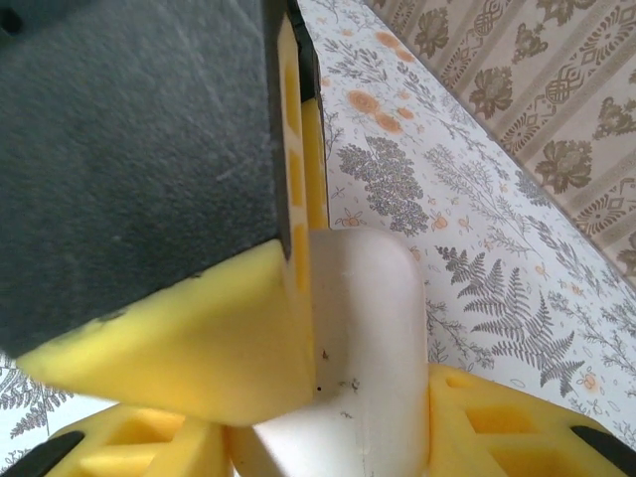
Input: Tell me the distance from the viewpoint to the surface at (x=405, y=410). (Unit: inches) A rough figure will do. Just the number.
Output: 3
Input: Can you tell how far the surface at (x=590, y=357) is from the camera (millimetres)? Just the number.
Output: 340
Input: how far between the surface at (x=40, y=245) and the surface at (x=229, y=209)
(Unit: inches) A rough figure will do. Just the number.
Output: 1
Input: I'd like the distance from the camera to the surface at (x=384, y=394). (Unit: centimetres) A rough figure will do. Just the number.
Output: 7
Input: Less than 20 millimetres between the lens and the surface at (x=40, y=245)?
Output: No.
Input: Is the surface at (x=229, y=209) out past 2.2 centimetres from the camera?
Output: Yes.
